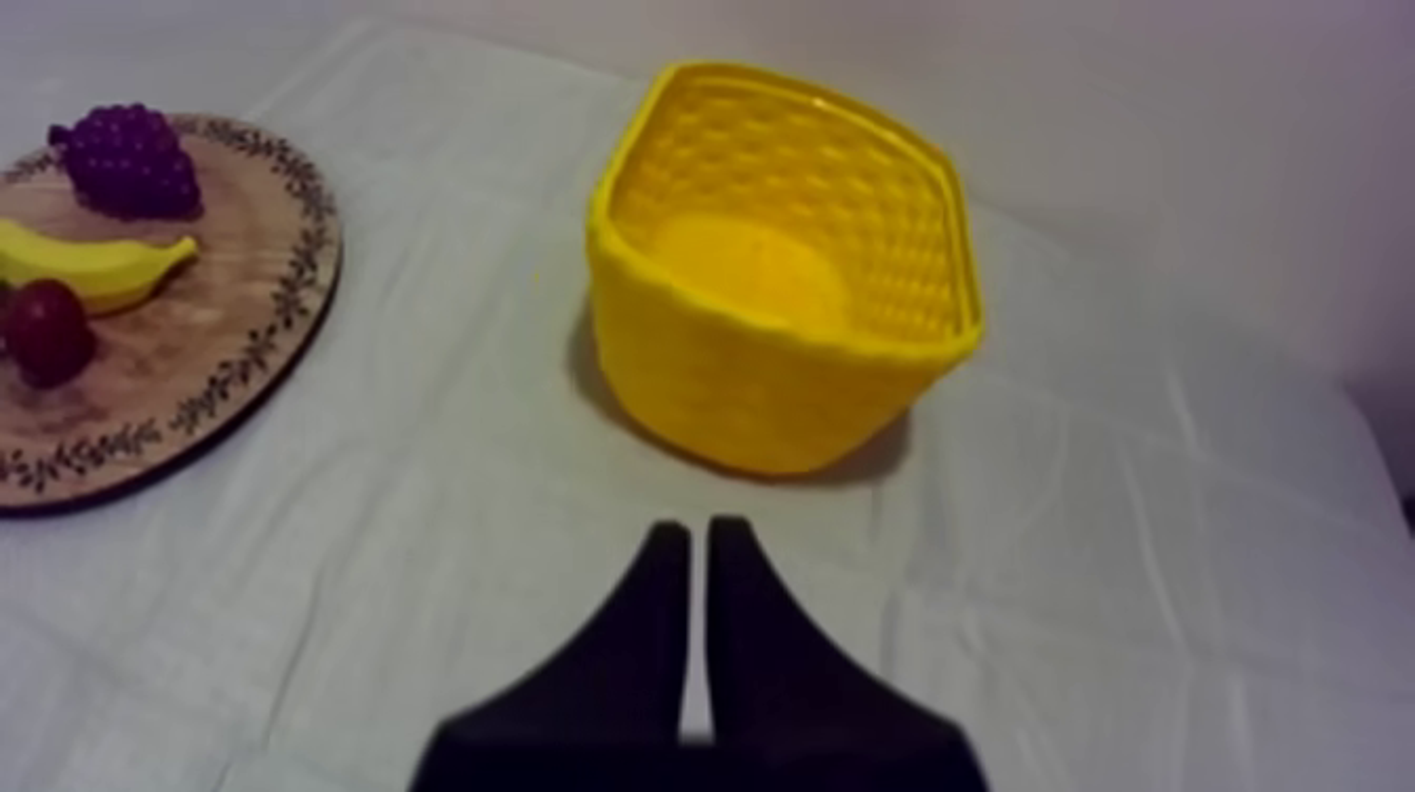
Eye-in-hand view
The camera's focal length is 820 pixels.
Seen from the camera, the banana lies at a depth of 32.5 centimeters.
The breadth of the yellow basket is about 16.3 centimeters.
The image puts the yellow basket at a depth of 30.8 centimeters.
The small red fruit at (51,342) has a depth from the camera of 29.2 centimeters.
